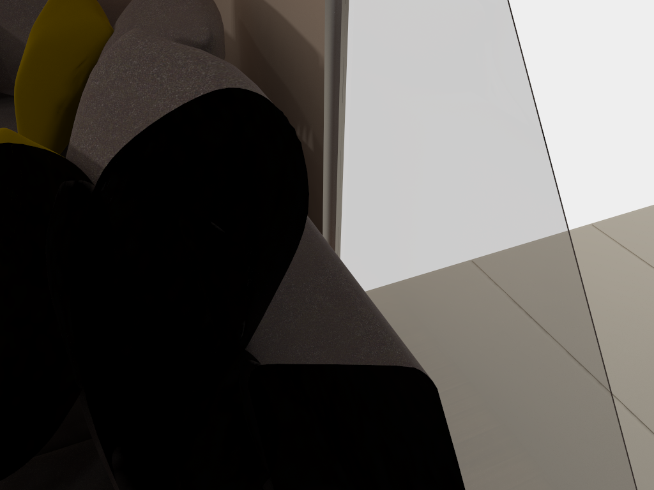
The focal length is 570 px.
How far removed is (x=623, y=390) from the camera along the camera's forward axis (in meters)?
1.78

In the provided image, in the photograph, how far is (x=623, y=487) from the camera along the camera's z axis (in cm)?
89

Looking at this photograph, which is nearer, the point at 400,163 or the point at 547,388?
the point at 547,388

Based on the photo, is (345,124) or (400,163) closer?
(400,163)

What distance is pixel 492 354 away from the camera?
114 centimetres

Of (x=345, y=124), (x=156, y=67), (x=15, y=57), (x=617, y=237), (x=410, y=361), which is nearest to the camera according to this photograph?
(x=410, y=361)

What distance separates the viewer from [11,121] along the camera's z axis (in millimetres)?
1950

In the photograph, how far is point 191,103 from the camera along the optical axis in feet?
4.04

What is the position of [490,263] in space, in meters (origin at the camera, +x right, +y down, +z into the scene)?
(0.31, 0.03, 1.07)

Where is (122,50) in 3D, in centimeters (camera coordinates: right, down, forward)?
(-37, -36, 103)

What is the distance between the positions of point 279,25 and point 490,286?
104 cm

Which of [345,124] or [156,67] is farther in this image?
[345,124]

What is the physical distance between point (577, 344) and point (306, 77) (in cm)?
103

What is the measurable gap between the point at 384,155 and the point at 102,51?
0.79 m

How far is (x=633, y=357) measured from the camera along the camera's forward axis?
1888mm

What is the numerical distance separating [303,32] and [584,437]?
1173mm

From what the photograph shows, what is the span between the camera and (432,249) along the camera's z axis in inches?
49.4

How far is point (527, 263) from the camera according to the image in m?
0.97

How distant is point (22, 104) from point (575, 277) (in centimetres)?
155

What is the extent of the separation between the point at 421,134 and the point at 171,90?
528 millimetres

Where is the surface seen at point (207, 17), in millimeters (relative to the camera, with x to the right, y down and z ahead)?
(-271, -516, 1283)

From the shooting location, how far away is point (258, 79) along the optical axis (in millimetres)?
2000

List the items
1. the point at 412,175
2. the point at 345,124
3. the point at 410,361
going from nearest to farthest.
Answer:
the point at 410,361
the point at 412,175
the point at 345,124
